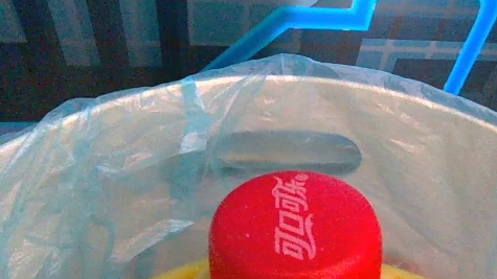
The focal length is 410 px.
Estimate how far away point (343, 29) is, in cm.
30.2
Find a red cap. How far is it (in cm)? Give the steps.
Pixel: (296, 235)
Edge pixels: (209, 262), (381, 262)
Apparent size = 381 - 209 = 172 px
Actual size ≈ 2.9 cm
Distance = focal length · actual size / apparent size = 410 · 2.9 / 172 = 6.9 cm
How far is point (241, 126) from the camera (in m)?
0.166
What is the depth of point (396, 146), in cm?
17.5
